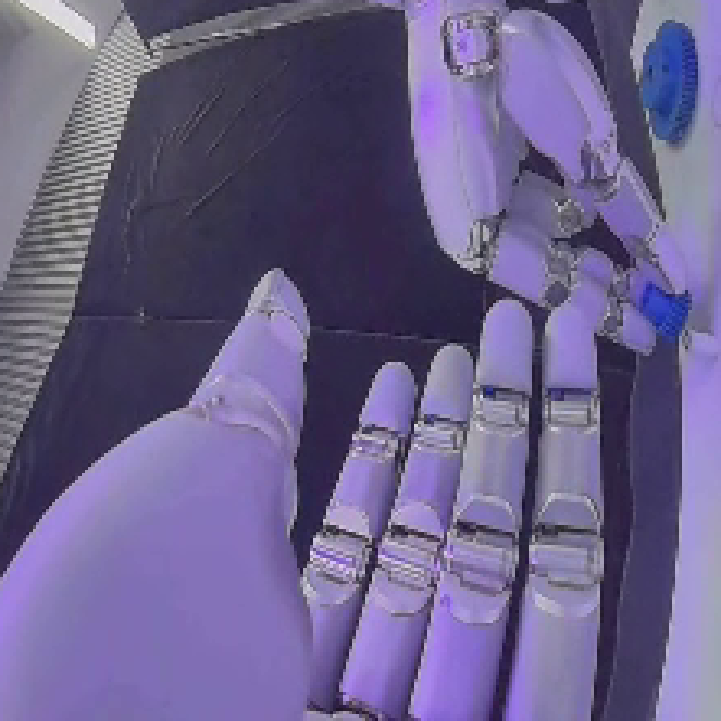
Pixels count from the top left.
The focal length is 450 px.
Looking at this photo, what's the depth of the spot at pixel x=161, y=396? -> The depth is 868mm.
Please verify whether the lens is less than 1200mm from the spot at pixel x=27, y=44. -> Nope.
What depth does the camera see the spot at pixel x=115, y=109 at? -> Around 1309mm.
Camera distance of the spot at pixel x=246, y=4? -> About 1191mm.
